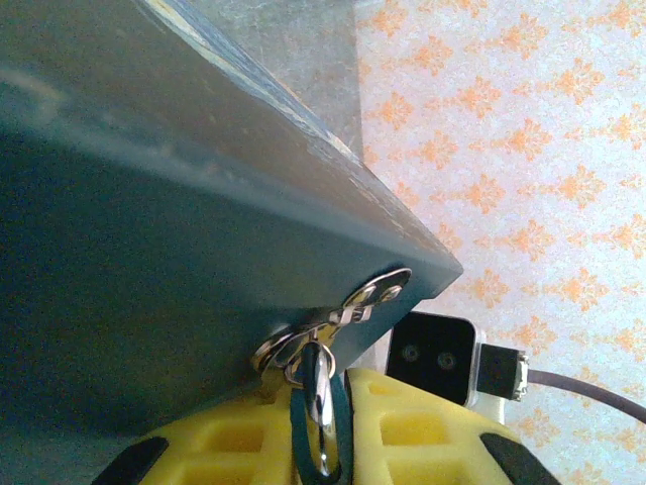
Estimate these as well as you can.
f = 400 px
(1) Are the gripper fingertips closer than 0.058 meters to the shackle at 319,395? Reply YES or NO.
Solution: YES
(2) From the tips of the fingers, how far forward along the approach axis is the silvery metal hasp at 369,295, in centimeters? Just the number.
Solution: 0.5
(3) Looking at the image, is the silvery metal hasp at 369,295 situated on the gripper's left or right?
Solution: right
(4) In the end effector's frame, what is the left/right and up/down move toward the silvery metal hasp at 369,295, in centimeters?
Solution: 1.0 right, 2.3 up
